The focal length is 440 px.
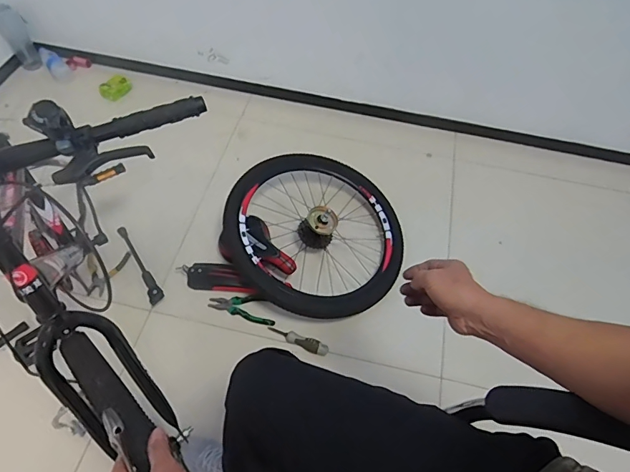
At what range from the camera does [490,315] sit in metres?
0.525

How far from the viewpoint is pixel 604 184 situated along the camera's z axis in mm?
1539

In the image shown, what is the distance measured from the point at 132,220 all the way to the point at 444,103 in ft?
5.317

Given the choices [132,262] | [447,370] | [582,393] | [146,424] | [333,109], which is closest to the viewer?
[582,393]

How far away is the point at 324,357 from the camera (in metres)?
1.147

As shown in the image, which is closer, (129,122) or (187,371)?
(129,122)

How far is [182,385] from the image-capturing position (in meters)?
1.116

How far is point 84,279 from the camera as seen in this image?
121.7 cm

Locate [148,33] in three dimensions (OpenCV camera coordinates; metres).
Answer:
(-0.623, -0.759, 1.628)

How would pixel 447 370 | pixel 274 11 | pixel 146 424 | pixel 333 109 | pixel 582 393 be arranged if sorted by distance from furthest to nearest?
pixel 333 109, pixel 274 11, pixel 447 370, pixel 146 424, pixel 582 393

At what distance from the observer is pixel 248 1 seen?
1491mm

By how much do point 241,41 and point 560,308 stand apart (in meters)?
1.564

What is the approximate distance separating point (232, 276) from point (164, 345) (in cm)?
25.5

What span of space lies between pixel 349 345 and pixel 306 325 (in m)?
0.124

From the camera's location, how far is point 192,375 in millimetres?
1130

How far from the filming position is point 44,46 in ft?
5.528

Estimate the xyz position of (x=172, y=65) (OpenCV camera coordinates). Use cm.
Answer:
(-56.0, -66.8, 170.4)

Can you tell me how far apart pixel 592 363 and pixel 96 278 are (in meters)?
1.197

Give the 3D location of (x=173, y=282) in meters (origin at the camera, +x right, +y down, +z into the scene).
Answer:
(-0.399, 0.132, 1.227)

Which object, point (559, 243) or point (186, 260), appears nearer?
point (186, 260)

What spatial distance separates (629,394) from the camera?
0.439 meters

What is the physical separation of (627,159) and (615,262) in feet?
1.291

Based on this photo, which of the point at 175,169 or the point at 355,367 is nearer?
the point at 355,367
